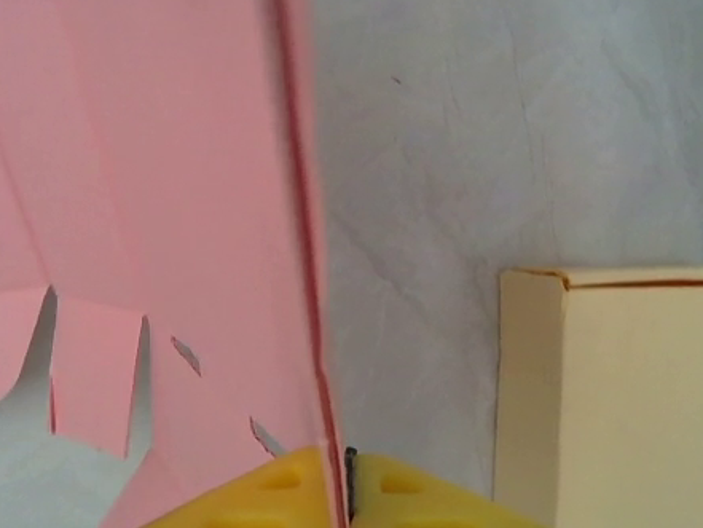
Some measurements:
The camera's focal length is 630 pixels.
(1) For my depth test, please say which of the surface at (585, 181) and the paper box near (74, 107) is the farther object.
Solution: The surface at (585, 181).
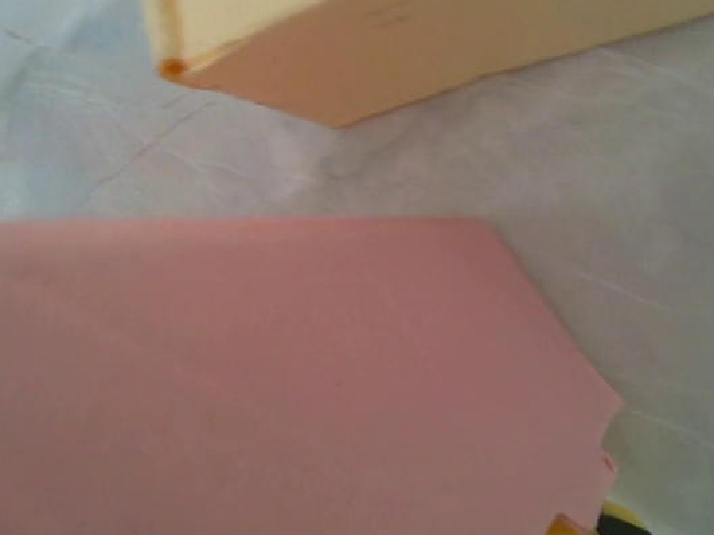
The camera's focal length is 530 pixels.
(2) For my depth test, please say which of the surface at (326, 108) and the tan box near (418, 6) is the farther object.
Solution: The surface at (326, 108).
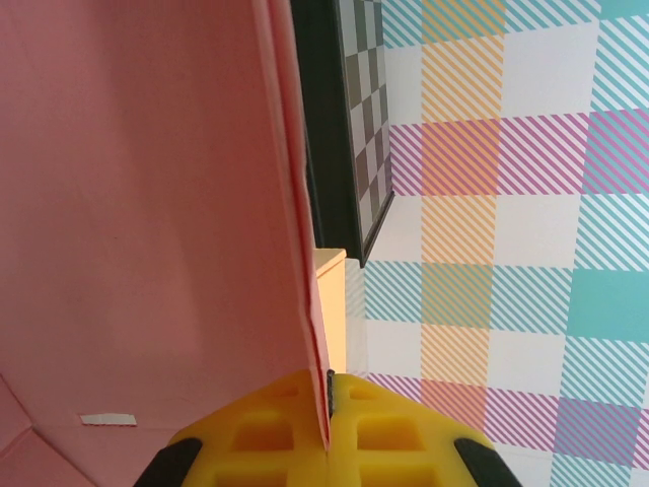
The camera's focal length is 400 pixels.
(3) For my depth test, please say which of the pink panel near (153, 203) and the surface at (646, 363) is the farther object.
Solution: The surface at (646, 363).
